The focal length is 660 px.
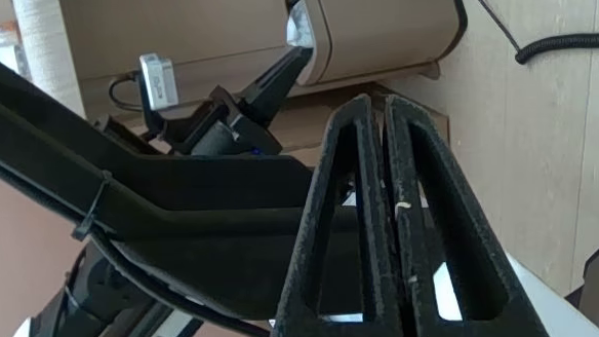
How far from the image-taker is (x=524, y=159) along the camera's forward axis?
1.19 metres

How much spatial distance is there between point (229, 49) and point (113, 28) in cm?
26.2

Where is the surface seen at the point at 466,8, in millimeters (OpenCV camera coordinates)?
(322, -309, 1263)

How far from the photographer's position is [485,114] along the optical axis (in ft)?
4.20

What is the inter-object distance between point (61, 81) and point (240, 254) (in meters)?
0.94

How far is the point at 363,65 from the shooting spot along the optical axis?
4.065ft

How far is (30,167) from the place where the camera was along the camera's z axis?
0.713ft

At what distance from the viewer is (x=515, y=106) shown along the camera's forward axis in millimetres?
1179

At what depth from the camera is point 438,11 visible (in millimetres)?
1273

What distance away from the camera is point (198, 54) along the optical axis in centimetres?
153.5

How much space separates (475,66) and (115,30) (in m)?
0.77

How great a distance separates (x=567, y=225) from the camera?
3.648 feet

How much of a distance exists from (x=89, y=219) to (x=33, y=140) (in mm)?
32

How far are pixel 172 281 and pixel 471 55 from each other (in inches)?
44.81

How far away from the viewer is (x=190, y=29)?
1.51 m

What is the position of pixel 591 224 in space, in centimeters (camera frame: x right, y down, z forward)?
(46.9, 8.9, 105.4)

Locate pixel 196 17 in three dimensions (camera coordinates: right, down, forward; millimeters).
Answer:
(-232, -341, 1504)

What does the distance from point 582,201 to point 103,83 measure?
39.77 inches
